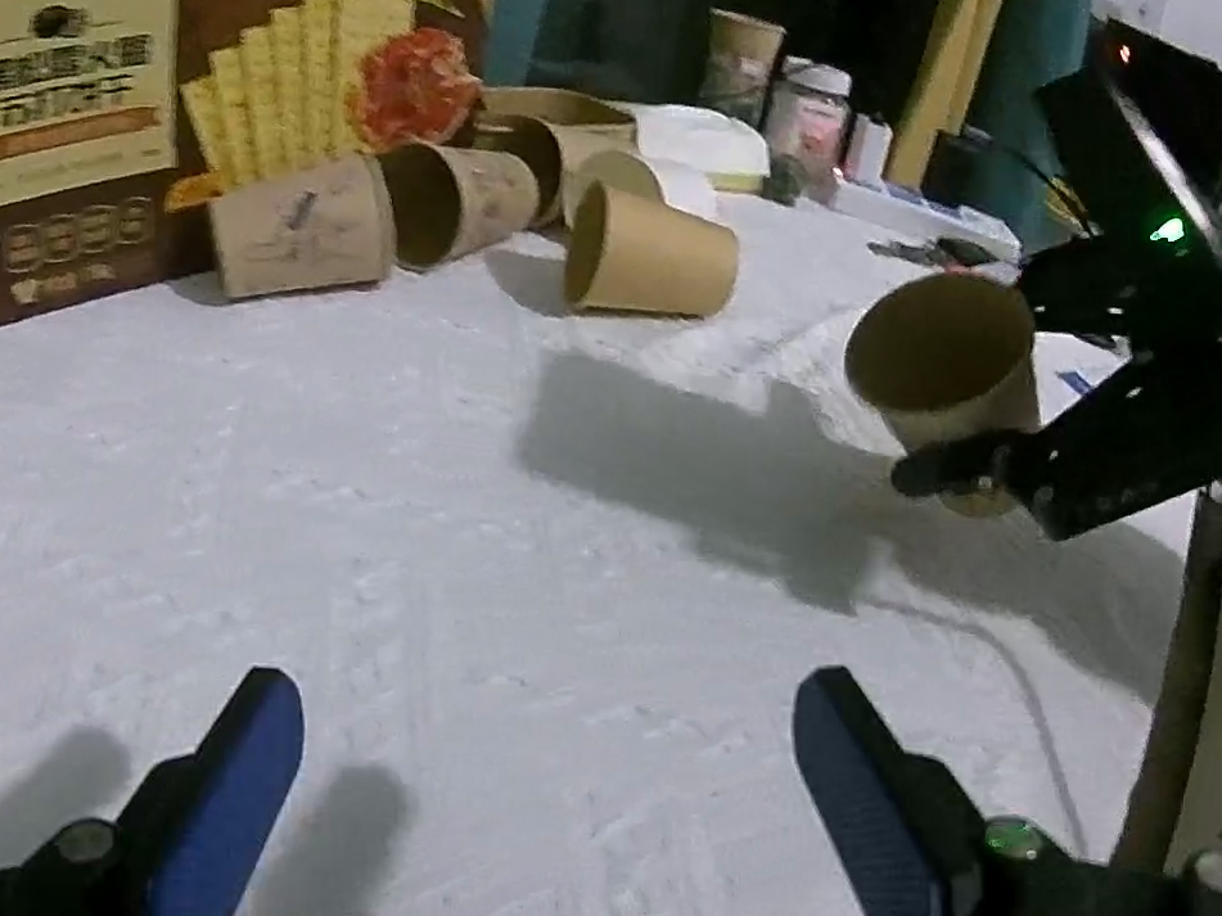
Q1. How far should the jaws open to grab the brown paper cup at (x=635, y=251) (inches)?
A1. Approximately 2.2 in.

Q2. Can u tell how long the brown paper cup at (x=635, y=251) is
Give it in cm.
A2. Approximately 9.0 cm.

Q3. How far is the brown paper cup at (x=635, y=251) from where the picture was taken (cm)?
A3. Approximately 38.0 cm.

